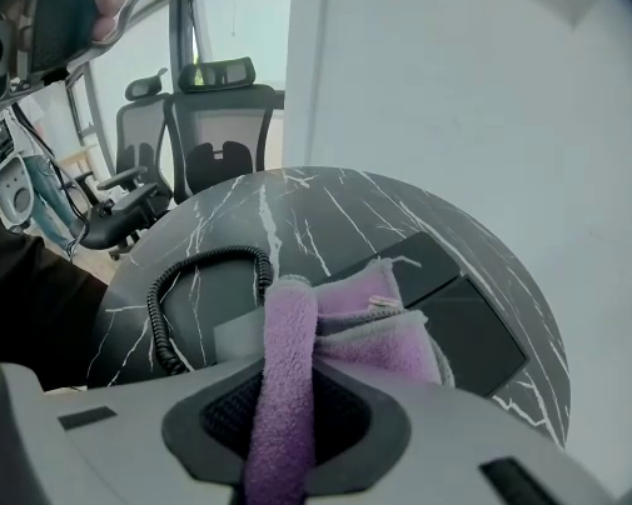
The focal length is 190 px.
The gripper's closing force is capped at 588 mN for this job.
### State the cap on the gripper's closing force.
The closing force is capped at 588 mN.

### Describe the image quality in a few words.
Slightly soft, with wide-angle distortion

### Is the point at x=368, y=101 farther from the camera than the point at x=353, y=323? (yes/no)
yes

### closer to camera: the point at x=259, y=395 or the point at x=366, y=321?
the point at x=259, y=395

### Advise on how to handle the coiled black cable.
Lift it gently and avoid snagging or overstretching its coils.

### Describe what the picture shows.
A wrist or gripper camera looks down at a round, dark marble-patterned table with a purple cloth with grey edging, a coiled black cable and a flat black object on it, with office chairs in the background.

